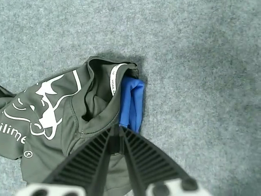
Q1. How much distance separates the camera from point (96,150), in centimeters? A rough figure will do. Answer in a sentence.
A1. The picture puts point (96,150) at a depth of 10 centimeters.

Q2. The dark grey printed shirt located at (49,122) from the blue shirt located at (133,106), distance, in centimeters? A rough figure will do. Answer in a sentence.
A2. The distance from the dark grey printed shirt located at (49,122) to the blue shirt located at (133,106) is 12 centimeters.

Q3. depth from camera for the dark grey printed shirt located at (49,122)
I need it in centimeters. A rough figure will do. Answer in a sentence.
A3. The dark grey printed shirt located at (49,122) has a depth from the camera of 26 centimeters.

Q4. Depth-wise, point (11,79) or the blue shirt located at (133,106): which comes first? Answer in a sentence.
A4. Point (11,79) and the blue shirt located at (133,106) differ in depth, and the closer of them is the blue shirt located at (133,106).

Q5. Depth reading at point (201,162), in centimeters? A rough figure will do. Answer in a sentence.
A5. The camera depth at point (201,162) is 27 centimeters.

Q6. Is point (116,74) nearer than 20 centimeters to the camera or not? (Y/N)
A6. N

